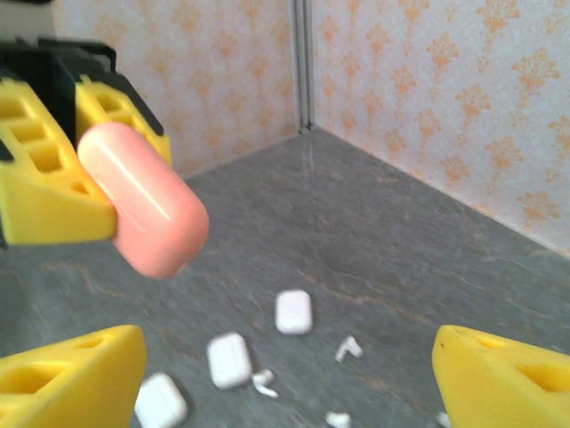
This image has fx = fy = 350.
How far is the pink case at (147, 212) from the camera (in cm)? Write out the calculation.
Actual size ≈ 5.9 cm
Endpoints: (82, 137), (189, 260)
Size in the image = √((189 - 82)² + (260 - 137)²) = 163 px
Distance from the camera = focal length · actual size / size in the image = 350 · 5.9 / 163 = 12.7 cm
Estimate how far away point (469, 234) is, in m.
0.539
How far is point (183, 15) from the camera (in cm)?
66.1
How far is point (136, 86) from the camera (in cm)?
67.4
